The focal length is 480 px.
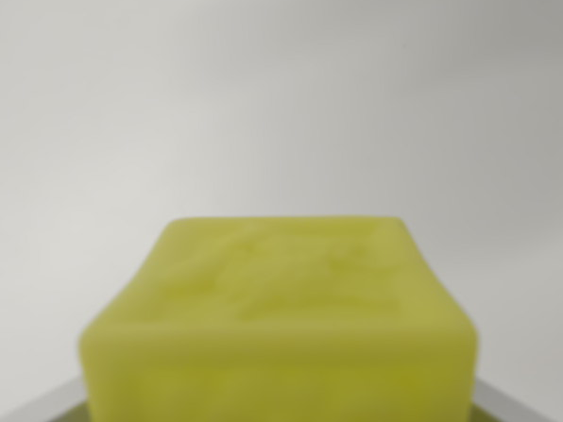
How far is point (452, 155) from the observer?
0.959ft

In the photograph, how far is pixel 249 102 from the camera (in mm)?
285

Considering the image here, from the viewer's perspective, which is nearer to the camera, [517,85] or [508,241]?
[517,85]

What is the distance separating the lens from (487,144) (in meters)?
0.289

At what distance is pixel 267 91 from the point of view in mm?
283

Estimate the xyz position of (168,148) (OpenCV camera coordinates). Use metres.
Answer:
(-0.069, -0.038, 0.294)

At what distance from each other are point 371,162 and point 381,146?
1.1cm

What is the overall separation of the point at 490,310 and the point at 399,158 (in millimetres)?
124

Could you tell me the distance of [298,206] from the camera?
30.4 centimetres

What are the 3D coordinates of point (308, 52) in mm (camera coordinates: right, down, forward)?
(15, -91, 276)

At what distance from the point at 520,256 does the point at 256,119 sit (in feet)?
0.625

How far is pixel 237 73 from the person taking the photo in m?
0.280

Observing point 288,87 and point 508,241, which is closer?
point 288,87

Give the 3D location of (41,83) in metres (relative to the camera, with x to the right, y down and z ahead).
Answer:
(-0.140, -0.074, 0.282)

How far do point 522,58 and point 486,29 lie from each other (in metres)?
0.027

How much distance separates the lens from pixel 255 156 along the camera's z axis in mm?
295

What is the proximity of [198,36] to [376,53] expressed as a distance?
0.334 ft

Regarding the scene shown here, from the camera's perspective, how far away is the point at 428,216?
0.305 m

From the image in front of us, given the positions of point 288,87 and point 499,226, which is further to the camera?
point 499,226

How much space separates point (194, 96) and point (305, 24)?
0.251 feet

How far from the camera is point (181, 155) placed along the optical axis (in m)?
0.295
